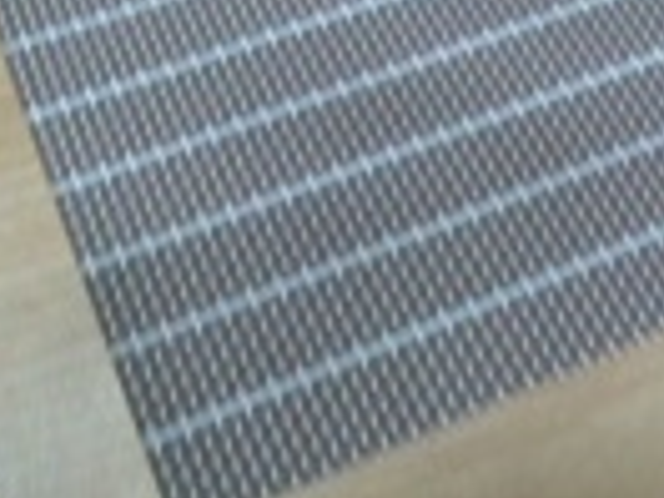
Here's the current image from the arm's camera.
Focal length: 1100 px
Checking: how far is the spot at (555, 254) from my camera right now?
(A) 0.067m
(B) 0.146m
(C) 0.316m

B

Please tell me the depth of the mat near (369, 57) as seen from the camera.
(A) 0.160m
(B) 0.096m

A

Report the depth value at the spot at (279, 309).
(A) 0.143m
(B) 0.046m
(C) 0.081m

A

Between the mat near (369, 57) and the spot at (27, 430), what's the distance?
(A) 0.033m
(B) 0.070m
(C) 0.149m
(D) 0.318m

B

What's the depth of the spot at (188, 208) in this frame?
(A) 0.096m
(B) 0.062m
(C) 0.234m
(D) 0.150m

D

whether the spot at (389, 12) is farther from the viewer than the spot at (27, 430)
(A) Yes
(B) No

A

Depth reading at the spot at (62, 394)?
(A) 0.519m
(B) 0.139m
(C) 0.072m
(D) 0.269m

B

